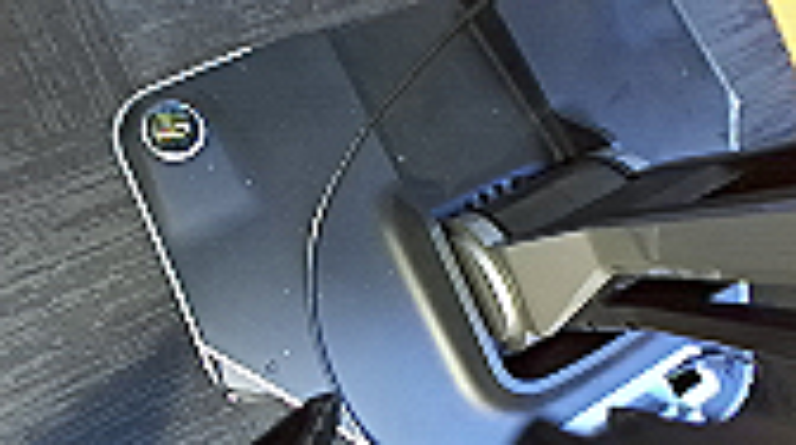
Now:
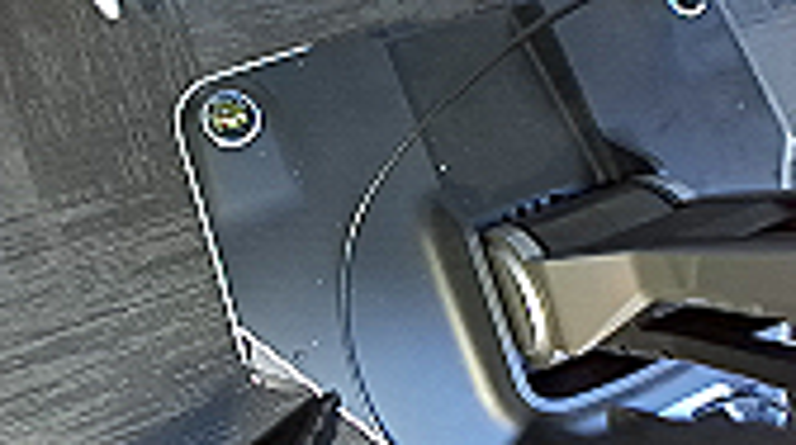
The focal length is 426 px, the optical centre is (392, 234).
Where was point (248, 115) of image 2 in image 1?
[192, 125]
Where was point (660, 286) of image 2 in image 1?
[618, 260]
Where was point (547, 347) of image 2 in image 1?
[518, 332]
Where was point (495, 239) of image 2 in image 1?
[457, 228]
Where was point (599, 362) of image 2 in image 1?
[569, 339]
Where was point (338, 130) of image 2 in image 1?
[289, 132]
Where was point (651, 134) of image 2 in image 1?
[602, 109]
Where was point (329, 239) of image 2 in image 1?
[291, 245]
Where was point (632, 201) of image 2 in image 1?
[588, 176]
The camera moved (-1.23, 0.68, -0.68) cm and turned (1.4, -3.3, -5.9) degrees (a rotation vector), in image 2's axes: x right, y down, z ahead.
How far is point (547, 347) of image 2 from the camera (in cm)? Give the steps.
Match in image 1: (518, 332)
Lens distortion: small
With the camera's turn undone = (518, 332) rotated by (-1.4, 3.3, 5.9) degrees = (534, 359)
Disparity in x = 534 − 547 = -13 px
Pixels from centre = 534 − 392 = 142 px
Depth = (focal length × move right − pixels from centre × move ahead) / disparity = (426 × (-1.23) − 142 × (-0.68)) / (-13) = (-523.98 − (-96.56)) / (-13) = -427.42 / (-13) = 32.9 cm
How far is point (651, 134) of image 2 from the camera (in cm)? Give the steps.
Match in image 1: (602, 109)
Lens distortion: small
With the camera's turn undone = (602, 109) rotated by (-1.4, 3.3, 5.9) degrees = (644, 140)
Disparity in x = 644 − 651 = -7 px, too small to triangulate
Estimated depth ≈ 46.4 cm
